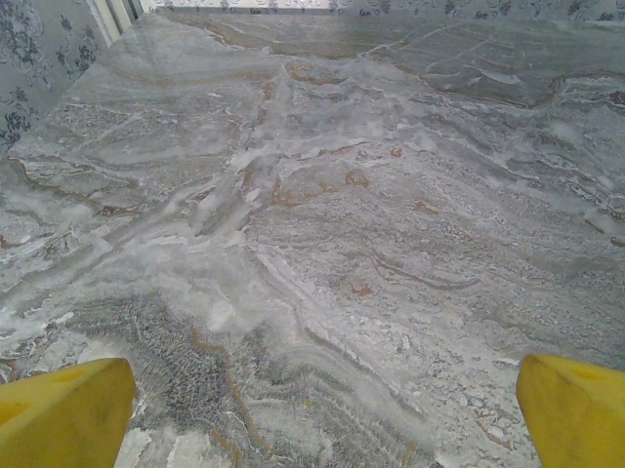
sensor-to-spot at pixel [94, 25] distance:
39 centimeters
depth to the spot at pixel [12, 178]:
24 centimeters
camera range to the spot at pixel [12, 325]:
17 centimeters
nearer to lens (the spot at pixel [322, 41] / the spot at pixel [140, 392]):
the spot at pixel [140, 392]
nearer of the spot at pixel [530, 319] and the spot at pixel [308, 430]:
the spot at pixel [308, 430]
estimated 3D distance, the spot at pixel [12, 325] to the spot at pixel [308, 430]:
14 centimeters
